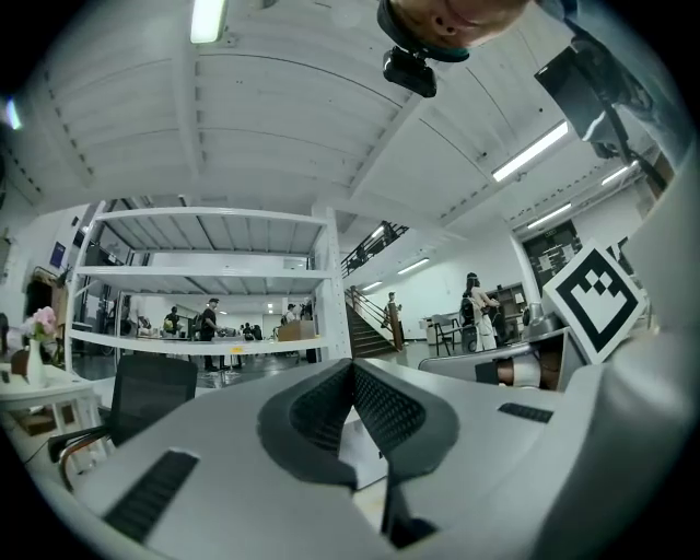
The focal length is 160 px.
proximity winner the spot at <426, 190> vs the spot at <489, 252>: the spot at <426, 190>
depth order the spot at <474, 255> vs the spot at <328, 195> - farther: the spot at <474, 255>
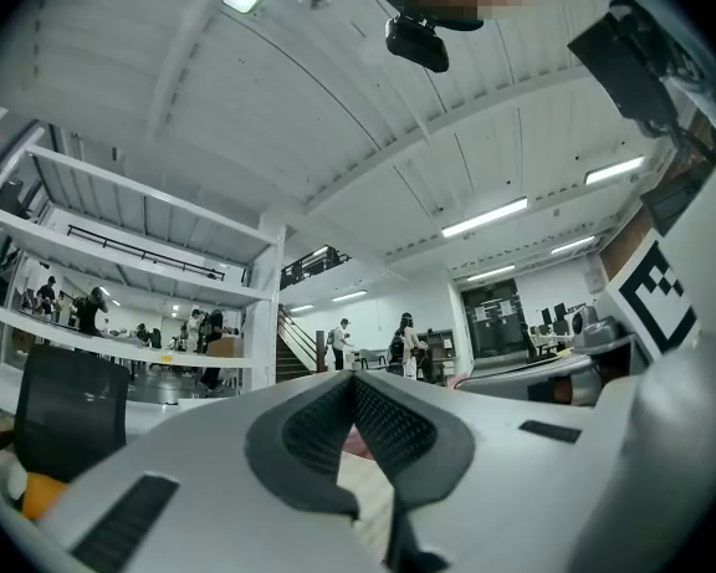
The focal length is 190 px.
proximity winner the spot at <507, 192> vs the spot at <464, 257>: the spot at <507, 192>
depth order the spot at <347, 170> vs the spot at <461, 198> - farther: the spot at <461, 198>
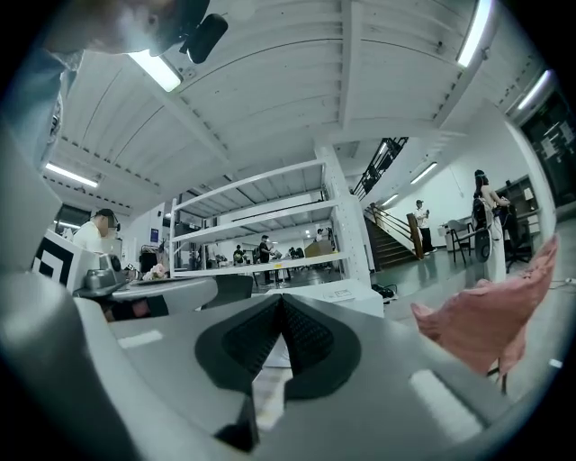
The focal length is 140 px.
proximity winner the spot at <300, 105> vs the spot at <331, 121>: the spot at <300, 105>
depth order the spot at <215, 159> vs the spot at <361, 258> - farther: the spot at <215, 159>
